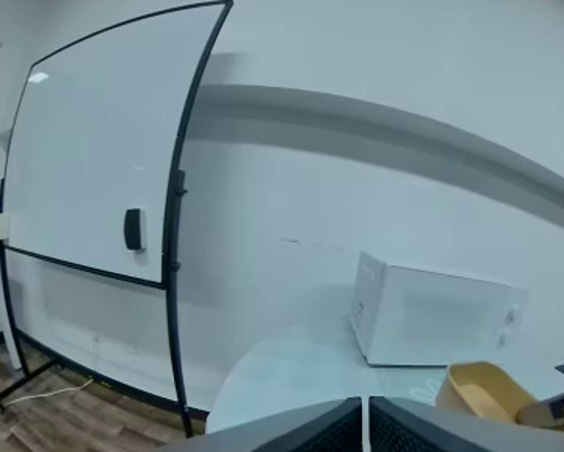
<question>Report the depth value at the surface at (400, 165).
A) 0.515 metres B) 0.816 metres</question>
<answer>B)</answer>
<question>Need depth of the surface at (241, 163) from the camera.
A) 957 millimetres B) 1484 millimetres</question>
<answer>A)</answer>
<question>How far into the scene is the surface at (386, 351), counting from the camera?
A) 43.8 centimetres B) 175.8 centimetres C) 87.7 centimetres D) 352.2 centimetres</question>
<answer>A)</answer>
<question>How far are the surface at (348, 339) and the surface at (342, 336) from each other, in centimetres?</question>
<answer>2.3 centimetres</answer>
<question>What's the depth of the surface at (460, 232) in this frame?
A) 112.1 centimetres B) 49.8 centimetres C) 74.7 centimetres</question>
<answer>C)</answer>
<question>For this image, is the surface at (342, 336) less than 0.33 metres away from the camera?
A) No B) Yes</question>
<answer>A)</answer>
